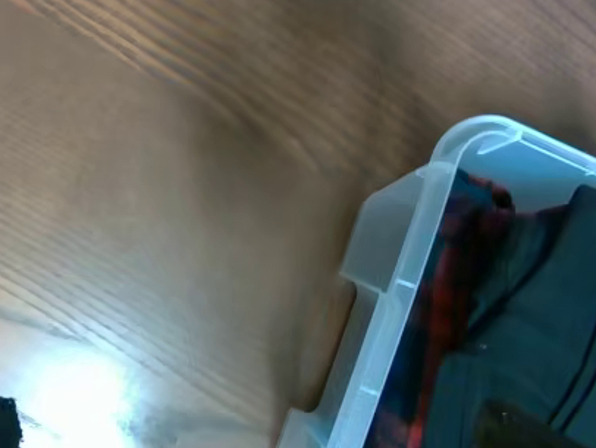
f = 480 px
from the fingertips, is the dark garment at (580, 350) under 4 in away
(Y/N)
N
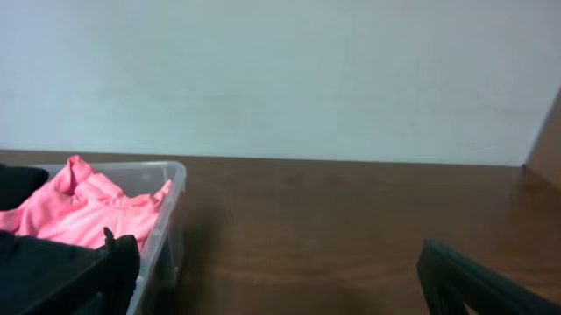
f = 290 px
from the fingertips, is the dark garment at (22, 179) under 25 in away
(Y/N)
Y
